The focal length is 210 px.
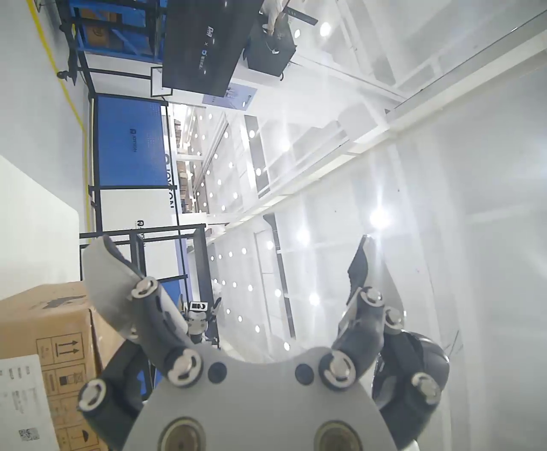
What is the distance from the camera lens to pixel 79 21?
171.5 centimetres

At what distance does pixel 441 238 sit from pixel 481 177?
89.3cm

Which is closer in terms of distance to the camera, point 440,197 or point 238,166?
point 440,197

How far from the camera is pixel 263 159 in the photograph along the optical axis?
18.527 ft

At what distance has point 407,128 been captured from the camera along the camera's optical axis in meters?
2.92

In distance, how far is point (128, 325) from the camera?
76 mm

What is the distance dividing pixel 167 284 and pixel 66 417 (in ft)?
9.63

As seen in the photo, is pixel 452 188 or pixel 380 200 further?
pixel 380 200

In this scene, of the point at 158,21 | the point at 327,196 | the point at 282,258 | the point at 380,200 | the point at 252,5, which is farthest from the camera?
the point at 282,258

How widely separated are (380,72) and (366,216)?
2287 mm

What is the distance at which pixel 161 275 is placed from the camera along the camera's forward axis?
2865 millimetres

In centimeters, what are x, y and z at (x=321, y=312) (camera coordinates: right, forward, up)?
(143.1, 486.6, -200.7)

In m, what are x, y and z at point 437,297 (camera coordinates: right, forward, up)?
(2.556, 2.831, -0.984)

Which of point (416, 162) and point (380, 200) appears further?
point (380, 200)

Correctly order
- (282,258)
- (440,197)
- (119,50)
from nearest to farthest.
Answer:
(119,50), (440,197), (282,258)

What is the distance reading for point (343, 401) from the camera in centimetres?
4.9

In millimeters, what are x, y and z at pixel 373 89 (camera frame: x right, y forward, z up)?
(1587, 2791, 1982)

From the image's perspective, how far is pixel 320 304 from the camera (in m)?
4.87

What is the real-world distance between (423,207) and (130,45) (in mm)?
4412

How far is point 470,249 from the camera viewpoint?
2450 mm

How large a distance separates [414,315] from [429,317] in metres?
0.22

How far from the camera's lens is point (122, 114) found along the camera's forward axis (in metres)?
2.96

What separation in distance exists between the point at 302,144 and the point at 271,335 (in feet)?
17.88
